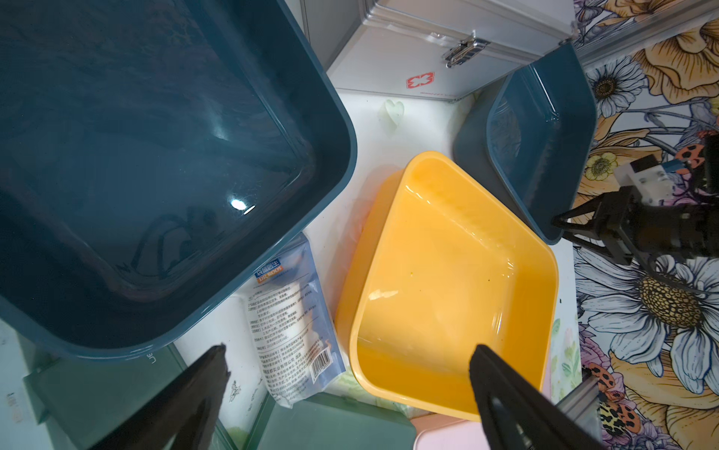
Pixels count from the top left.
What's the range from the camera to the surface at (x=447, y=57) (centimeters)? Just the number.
26.7
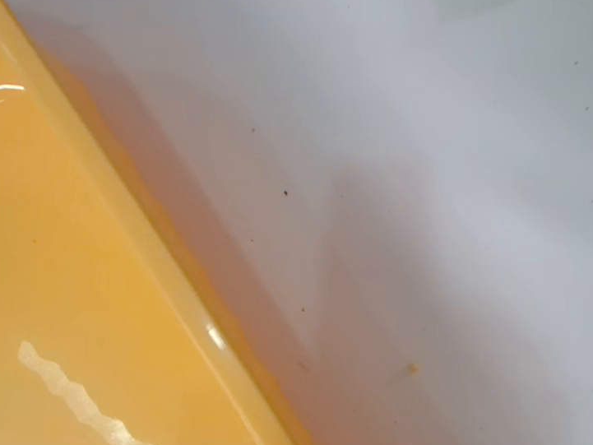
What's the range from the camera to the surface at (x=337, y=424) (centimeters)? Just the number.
20.5
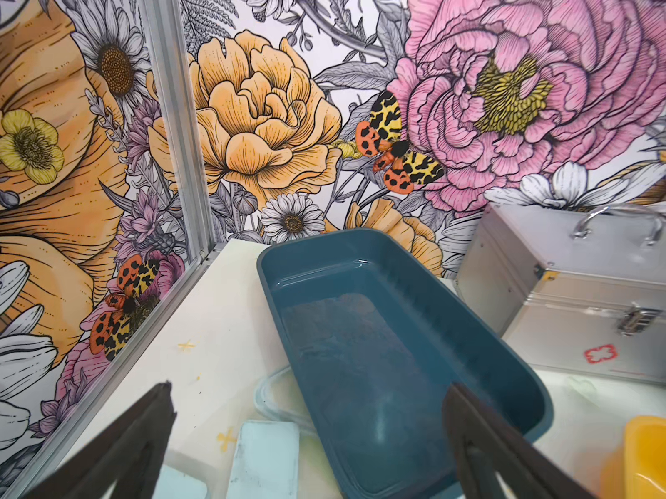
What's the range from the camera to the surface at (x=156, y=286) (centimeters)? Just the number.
47.3
